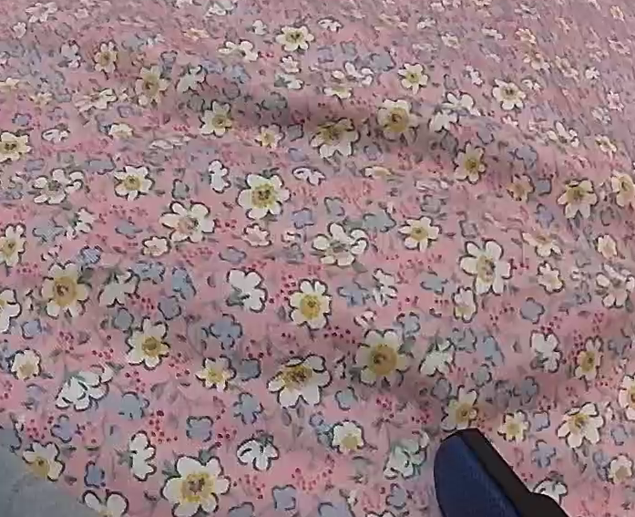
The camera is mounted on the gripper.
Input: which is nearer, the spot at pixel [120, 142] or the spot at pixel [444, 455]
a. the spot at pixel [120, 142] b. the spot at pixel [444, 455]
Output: b
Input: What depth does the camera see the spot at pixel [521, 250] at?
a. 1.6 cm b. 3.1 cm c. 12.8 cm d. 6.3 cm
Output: c
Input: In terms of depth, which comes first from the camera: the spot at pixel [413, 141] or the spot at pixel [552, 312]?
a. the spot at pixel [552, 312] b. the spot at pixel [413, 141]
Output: a
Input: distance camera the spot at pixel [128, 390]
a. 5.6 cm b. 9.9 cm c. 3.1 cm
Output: b
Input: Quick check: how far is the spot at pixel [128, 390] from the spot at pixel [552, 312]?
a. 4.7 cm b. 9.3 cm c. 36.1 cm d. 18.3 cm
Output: b
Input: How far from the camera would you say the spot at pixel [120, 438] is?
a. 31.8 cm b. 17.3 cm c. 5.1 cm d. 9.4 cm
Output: d
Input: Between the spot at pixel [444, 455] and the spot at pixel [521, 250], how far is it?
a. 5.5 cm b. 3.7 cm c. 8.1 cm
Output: a
